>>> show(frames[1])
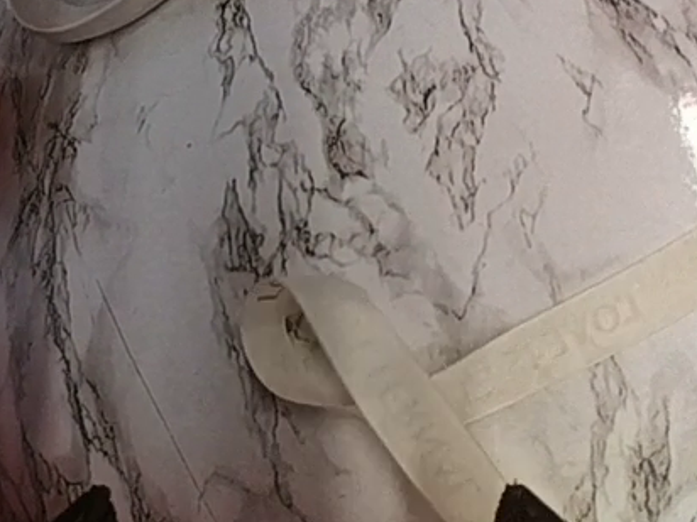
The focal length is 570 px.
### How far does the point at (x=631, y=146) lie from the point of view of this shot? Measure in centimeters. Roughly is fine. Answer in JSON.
{"estimate_cm": 18}

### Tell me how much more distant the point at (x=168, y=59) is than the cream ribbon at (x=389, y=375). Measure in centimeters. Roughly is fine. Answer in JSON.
{"estimate_cm": 7}

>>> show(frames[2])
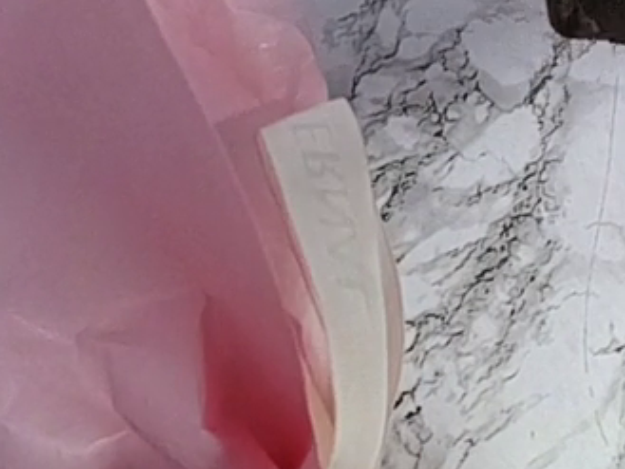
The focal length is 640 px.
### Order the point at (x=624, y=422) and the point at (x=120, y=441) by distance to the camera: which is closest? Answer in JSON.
{"estimate": "point at (x=120, y=441)"}

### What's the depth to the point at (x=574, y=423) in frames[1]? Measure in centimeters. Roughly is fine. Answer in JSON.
{"estimate_cm": 18}

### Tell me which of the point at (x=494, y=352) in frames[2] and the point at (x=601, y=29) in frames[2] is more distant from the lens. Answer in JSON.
{"estimate": "point at (x=494, y=352) in frames[2]"}

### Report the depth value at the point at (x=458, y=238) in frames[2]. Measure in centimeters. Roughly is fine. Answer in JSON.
{"estimate_cm": 25}

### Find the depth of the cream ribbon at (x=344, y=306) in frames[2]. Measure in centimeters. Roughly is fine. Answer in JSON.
{"estimate_cm": 13}

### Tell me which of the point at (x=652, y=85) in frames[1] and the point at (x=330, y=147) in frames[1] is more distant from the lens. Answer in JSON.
{"estimate": "point at (x=330, y=147) in frames[1]"}

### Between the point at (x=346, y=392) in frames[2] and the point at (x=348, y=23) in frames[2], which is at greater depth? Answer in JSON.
{"estimate": "point at (x=348, y=23) in frames[2]"}

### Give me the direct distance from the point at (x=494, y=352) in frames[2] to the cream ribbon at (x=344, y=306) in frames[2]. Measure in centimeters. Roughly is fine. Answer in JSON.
{"estimate_cm": 13}

